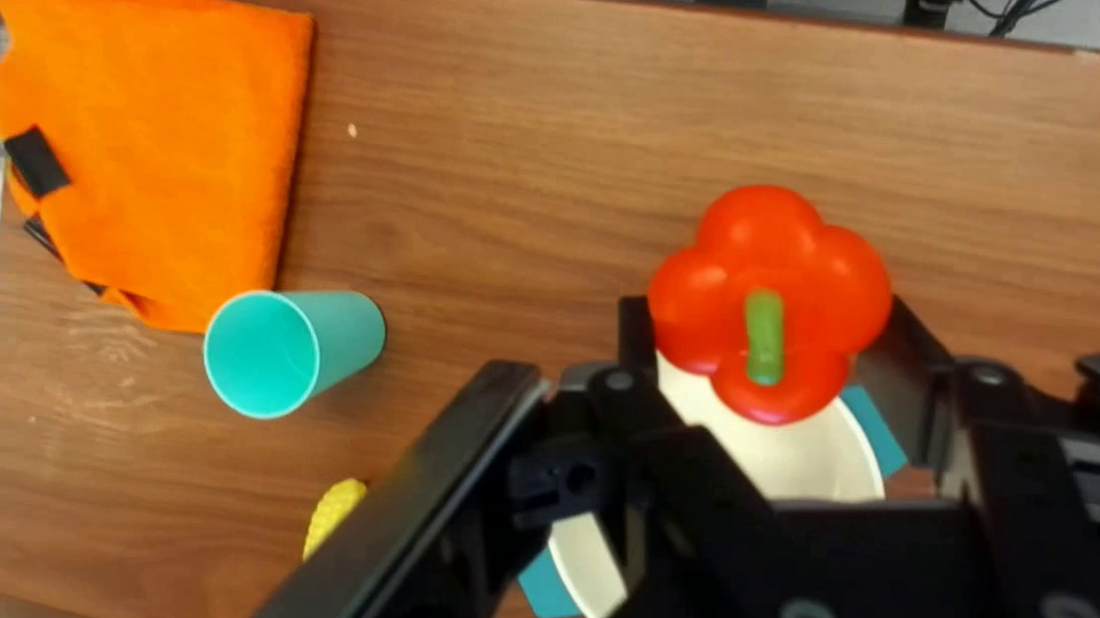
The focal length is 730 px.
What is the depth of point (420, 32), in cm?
34.6
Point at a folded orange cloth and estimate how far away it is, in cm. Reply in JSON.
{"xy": [169, 154], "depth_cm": 35.1}
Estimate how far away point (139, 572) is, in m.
0.388
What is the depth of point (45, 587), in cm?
39.6
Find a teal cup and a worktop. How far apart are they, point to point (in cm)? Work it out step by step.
Teal cup: pixel (295, 355), depth ≈ 33.7 cm
Worktop: pixel (496, 105), depth ≈ 34.4 cm
Difference in the image plane ≈ 14.9 cm
Depth difference = 34.4 - 33.7 = 0.7 cm
Distance = √(difference in the image plane² + depth difference²) = √(14.9² + 0.7²) = 14.9 cm
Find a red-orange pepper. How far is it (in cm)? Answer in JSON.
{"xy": [770, 272], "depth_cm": 15.0}
